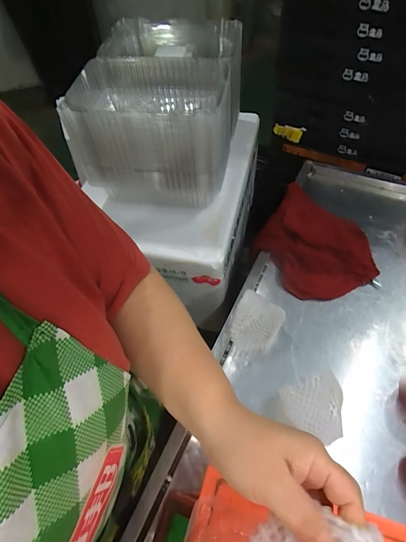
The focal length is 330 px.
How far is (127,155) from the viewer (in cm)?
60.7

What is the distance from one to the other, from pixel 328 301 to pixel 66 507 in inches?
20.95

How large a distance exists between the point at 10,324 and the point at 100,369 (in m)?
0.077

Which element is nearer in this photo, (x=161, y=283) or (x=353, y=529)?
(x=353, y=529)

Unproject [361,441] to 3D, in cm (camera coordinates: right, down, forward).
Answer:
(23.7, 25.3, 49.6)

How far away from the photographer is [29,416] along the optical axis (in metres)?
0.211

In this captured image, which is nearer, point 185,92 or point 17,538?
point 17,538

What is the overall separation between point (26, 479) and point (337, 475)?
0.210 m

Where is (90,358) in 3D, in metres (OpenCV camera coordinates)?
(-0.083, 0.064, 0.246)

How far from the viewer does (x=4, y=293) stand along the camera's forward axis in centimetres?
19.7

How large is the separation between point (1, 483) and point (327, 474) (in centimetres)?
21.2

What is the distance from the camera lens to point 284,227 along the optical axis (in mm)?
702

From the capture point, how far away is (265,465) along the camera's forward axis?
235 mm

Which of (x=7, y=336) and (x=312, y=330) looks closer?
(x=7, y=336)

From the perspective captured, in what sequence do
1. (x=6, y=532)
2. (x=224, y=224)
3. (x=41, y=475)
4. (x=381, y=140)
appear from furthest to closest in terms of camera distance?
(x=381, y=140)
(x=224, y=224)
(x=41, y=475)
(x=6, y=532)

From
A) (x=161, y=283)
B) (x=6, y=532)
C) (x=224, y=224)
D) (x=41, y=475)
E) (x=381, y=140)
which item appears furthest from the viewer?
(x=381, y=140)

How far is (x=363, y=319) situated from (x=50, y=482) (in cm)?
55.4

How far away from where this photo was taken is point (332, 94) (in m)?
0.801

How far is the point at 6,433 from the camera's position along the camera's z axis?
0.195 m

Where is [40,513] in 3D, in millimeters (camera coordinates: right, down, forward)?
(-107, 159, 219)

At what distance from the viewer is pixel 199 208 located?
27.56 inches

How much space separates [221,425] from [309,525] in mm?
83

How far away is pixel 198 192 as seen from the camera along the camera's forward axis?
0.655m
